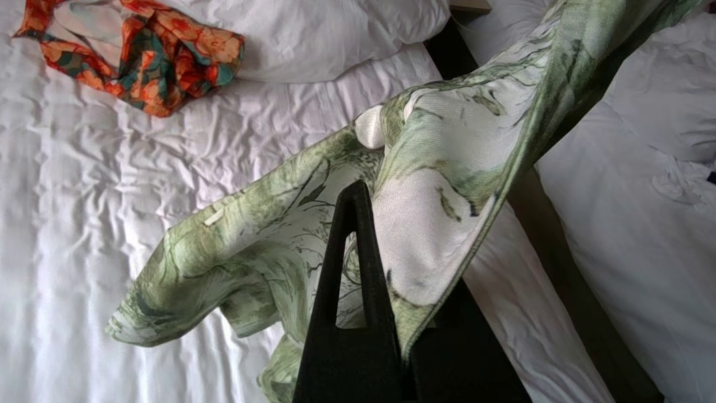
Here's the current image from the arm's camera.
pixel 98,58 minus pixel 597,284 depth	-0.537 m.
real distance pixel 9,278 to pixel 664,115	1.597 m.
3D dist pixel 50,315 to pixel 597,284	1.441 m.
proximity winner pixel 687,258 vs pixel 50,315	Pixel 50,315.
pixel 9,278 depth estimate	0.603 m.
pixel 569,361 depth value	0.826 m.
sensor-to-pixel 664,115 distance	1.304 m.
